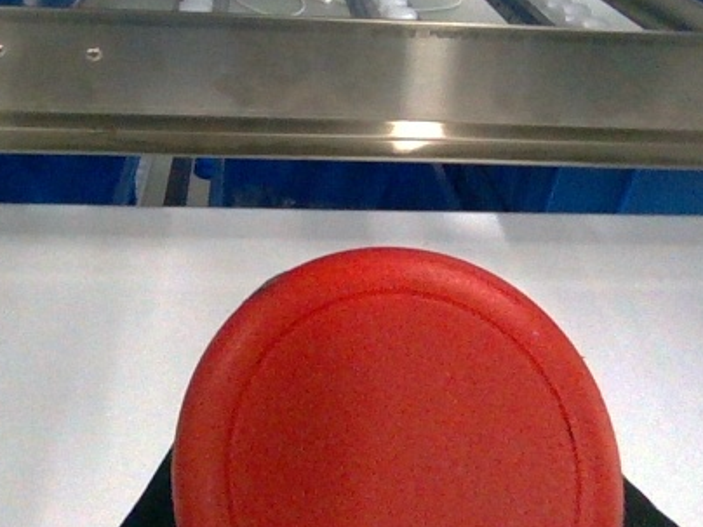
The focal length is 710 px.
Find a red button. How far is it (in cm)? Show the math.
Position in the image: (397, 435)
Edges: (178, 423), (611, 423)
Apparent size = 611 - 178 = 433 px
Real size ≈ 3.9 cm
Depth = focal length * real size / apparent size = 710 * 3.9 / 433 = 6.4 cm
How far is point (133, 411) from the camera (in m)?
0.414
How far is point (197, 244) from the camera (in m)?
0.518
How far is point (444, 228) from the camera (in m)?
0.554
